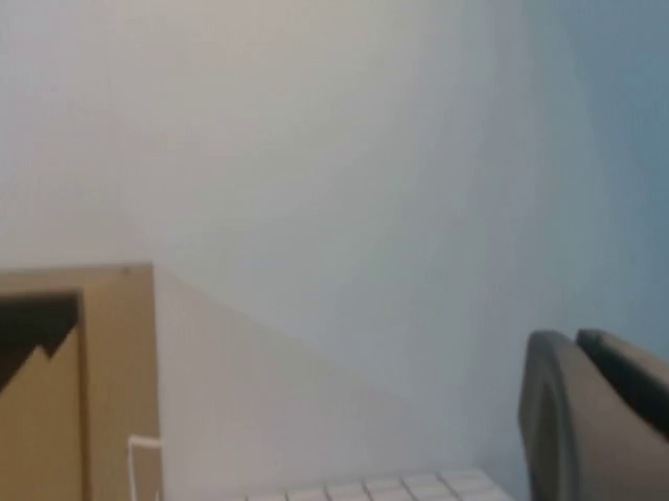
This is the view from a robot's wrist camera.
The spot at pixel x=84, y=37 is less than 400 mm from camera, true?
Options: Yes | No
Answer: No
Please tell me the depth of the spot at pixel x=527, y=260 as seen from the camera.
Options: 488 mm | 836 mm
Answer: 836 mm
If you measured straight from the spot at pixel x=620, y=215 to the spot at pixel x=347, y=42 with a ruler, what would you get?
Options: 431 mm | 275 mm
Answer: 431 mm
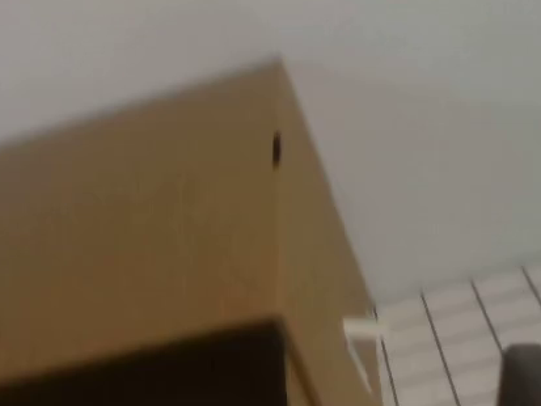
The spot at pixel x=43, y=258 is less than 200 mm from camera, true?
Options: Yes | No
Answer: No
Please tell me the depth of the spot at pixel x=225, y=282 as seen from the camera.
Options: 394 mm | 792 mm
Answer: 394 mm
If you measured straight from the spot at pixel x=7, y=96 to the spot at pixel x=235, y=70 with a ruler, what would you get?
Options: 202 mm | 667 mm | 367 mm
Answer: 202 mm
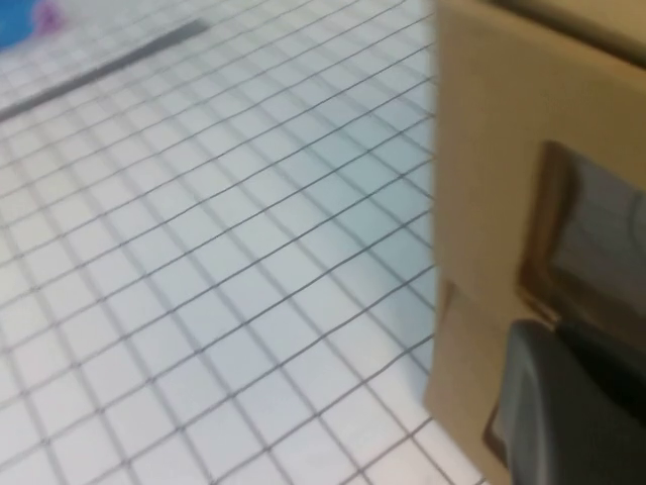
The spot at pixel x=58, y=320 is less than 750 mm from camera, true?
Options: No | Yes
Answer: Yes
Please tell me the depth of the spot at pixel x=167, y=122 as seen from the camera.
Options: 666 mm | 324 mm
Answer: 666 mm
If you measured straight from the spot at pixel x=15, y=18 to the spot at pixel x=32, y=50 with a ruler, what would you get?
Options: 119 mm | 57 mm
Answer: 57 mm
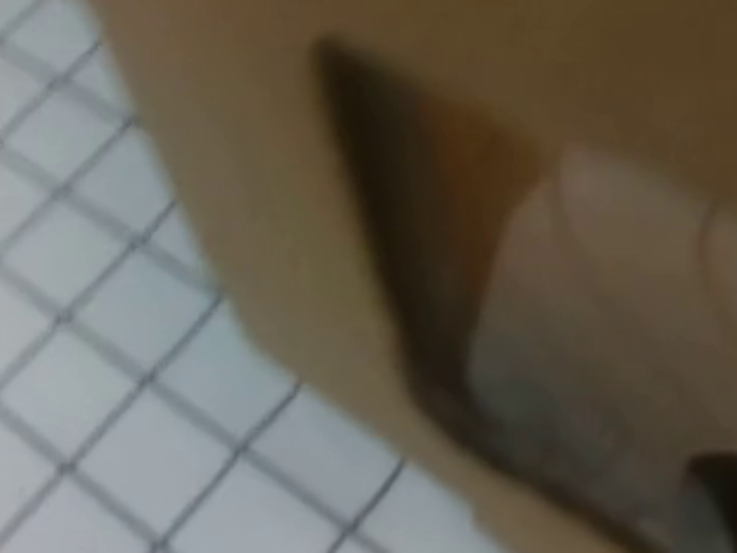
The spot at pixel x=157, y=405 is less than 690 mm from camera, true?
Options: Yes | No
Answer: Yes
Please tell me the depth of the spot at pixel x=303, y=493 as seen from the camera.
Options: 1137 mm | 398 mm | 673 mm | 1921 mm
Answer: 398 mm
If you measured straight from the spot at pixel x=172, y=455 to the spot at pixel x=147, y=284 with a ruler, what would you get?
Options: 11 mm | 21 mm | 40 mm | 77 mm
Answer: 77 mm
